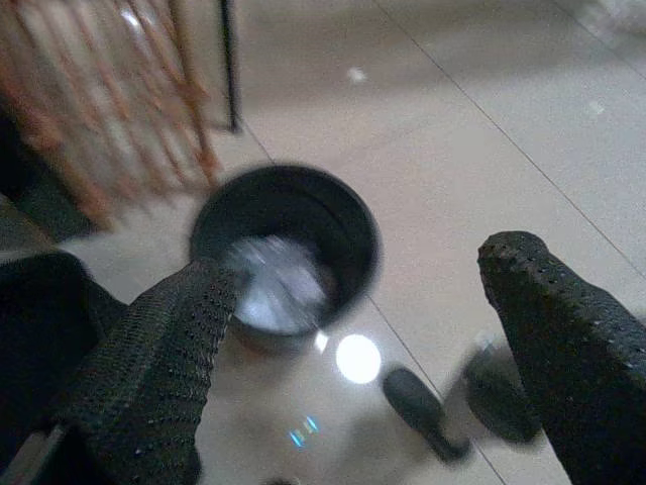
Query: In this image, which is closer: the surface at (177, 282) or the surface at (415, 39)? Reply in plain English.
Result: That would be the surface at (177, 282).
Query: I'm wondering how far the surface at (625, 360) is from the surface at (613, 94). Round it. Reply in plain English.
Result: Close to 128 cm.
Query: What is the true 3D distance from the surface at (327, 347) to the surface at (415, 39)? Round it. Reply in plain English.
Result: Roughly 81 cm in a straight line.
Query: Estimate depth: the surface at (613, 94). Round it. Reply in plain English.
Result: 105 cm.
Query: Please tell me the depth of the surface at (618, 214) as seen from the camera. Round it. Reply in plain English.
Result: About 91 cm.
